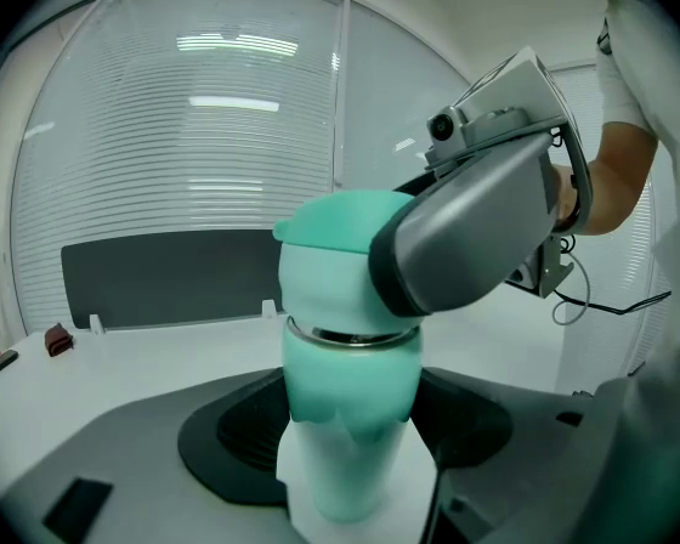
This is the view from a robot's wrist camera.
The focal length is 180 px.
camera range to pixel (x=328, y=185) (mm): 583
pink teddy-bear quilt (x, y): Not in view.
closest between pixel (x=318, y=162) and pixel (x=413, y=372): pixel (x=413, y=372)
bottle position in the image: (x=350, y=374)
